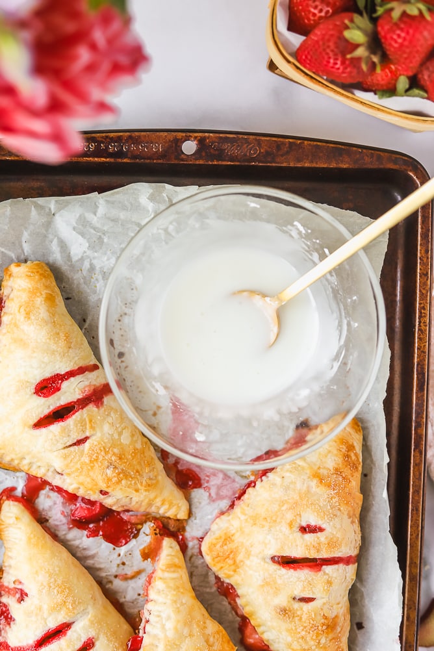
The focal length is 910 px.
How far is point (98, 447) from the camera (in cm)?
46.3
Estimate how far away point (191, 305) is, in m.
0.440
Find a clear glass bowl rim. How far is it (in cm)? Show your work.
Location: (195, 200)
Edges: (201, 465), (278, 188)
Apparent size = sqrt((278 - 201)**2 + (465 - 188)**2) = 288 px
Physical size ~ 13.8 cm
Distance from the camera = focal length * physical size / apparent size = 910 * 13.8 / 288 = 43.6 cm
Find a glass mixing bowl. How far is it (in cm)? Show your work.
Location: (208, 314)
Edges: (156, 217), (322, 443)
Apparent size = sqrt((322 - 156)**2 + (443 - 217)**2) = 280 px
Physical size ~ 13.8 cm
Distance from the camera = focal length * physical size / apparent size = 910 * 13.8 / 280 = 44.9 cm
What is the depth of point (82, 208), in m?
0.478
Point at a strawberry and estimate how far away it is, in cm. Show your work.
Location: (340, 48)
Edges: (298, 61), (374, 36)
Apparent size = sqrt((374 - 298)**2 + (61 - 36)**2) = 80 px
Physical size ~ 3.6 cm
Distance from the camera = focal length * physical size / apparent size = 910 * 3.6 / 80 = 41.0 cm
